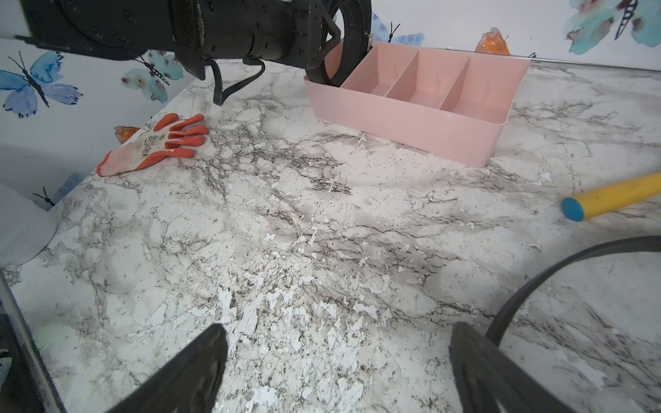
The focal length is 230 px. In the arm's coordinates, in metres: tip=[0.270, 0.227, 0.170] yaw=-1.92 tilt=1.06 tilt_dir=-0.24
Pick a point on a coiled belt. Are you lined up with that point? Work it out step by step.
Coiled belt: at (352, 43)
Spot straight below the gripper: (366, 356)
Error right in the picture ≈ 0.015 m (as if seen from straight overhead; perspective puts the point's pixel left of the landing spot)
Error up in the picture ≈ 0.367 m
Picture right, in the arm's axes = (cos(yaw), sin(yaw)) = (cos(-1.92), sin(-1.92)) = (-0.342, -0.940)
Picture up, in the arm's axes = (-sin(yaw), cos(yaw)) = (0.940, -0.342)
Move = error right · picture right + error up · picture up = 0.015 · (-0.342, -0.940) + 0.367 · (0.940, -0.342) = (0.340, -0.140) m
New position = tip + move = (0.270, 0.227) + (0.340, -0.140) = (0.610, 0.087) m
Distance to move = √(0.340² + (-0.140)²) = 0.368 m
Lined up (within 0.02 m)? 0.368 ≥ 0.02, so no
